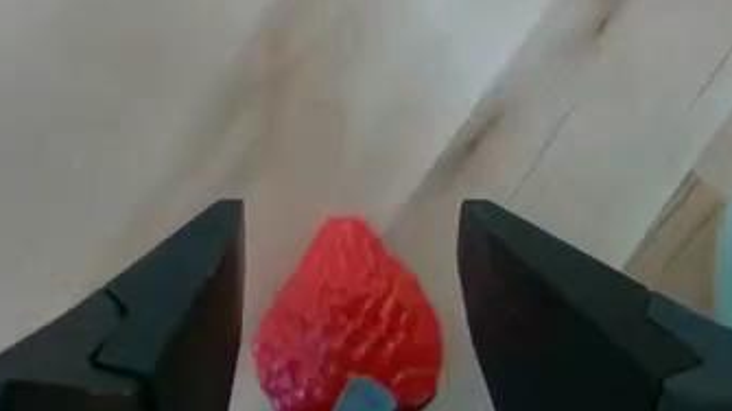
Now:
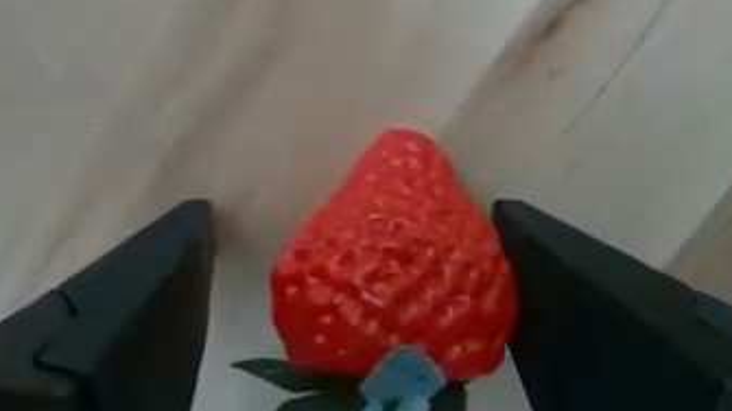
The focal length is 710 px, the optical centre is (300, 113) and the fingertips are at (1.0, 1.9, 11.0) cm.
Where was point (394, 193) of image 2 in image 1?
[336, 267]
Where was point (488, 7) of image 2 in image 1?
[423, 128]
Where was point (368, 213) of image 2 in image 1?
[318, 284]
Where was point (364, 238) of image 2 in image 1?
[317, 303]
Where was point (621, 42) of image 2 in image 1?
[527, 156]
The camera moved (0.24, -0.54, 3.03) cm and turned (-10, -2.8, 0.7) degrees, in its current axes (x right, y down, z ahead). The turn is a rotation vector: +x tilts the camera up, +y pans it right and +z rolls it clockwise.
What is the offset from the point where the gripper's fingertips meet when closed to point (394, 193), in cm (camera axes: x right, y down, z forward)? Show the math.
Same point in image 1: (336, 267)
Lens distortion: small
With the camera's turn undone = (336, 267) rotated by (10, 2.8, -0.7) degrees = (371, 140)
Shift in y = 140 − 193 = -53 px
Pixels from centre = 140 − 113 = 27 px
Depth = (focal length × move down − pixels from centre × move ahead) / shift = (710 × (-0.54) − 27 × 3.03) / (-53) = (-383.4 − 81.81) / (-53) = -465.21 / (-53) = 8.8 cm
Right of the camera = (x − centre x) × depth / focal length = (394 − 300) × 8.8 / 710 = 1.2 cm
Down from the camera = (y − centre y) × depth / focal length = (193 − 113) × 8.8 / 710 = 1.0 cm
Offset = (right, down, depth) − fingertips = (1.2, 1.0, 8.8) − (1.0, 1.9, 11.0) = (0.2, -0.9, -2.2) cm
If I closed now, would that point be between the fingertips? maybe
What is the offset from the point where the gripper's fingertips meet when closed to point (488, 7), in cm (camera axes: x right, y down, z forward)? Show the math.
Same point in image 1: (423, 128)
Lens distortion: small
With the camera's turn undone = (423, 128) rotated by (10, 2.8, -0.7) degrees = (460, 1)
Shift in x = 460 − 488 = -28 px
Pixels from centre = 460 − 300 = 160 px
Depth = (focal length × move right − pixels from centre × move ahead) / shift = (710 × 0.24 − 160 × 3.03) / (-28) = (170.4 − 484.8) / (-28) = -314.4 / (-28) = 11.2 cm
Right of the camera = (x − centre x) × depth / focal length = (488 − 300) × 11.2 / 710 = 3.0 cm
Down from the camera = (y − centre y) × depth / focal length = (7 − 113) × 11.2 / 710 = -1.7 cm
Offset = (right, down, depth) − fingertips = (3.0, -1.7, 11.2) − (1.0, 1.9, 11.0) = (2.0, -3.6, 0.2) cm
If I closed now, would that point be between the fingertips? no
